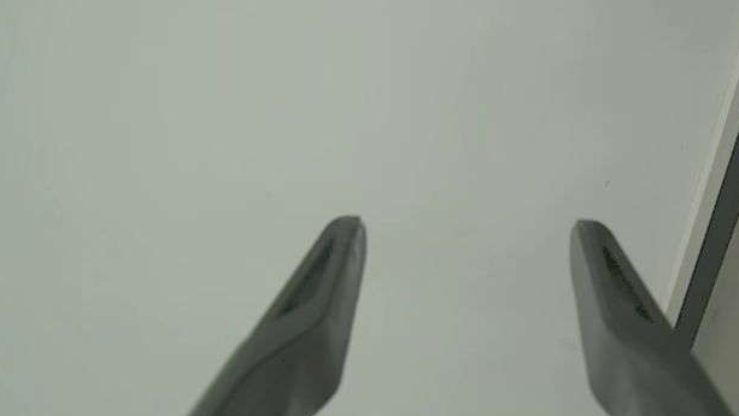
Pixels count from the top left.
How much more distant from the viewpoint is the point at (78, 310) than the point at (285, 167)?
10.8 cm, approximately.
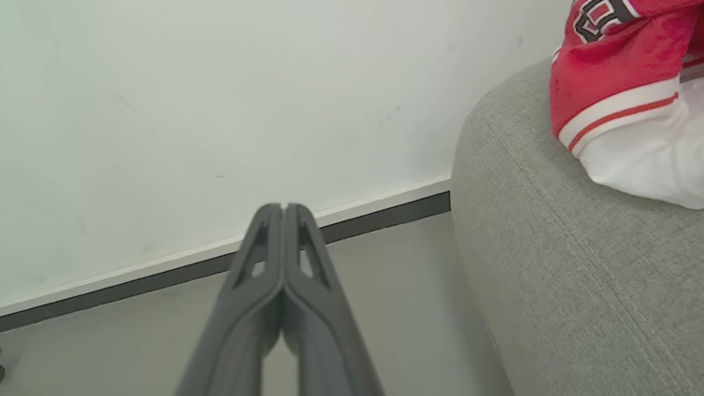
How much more distant from the viewpoint is the point at (33, 64) than the point at (577, 269)?
30.8 cm, approximately.
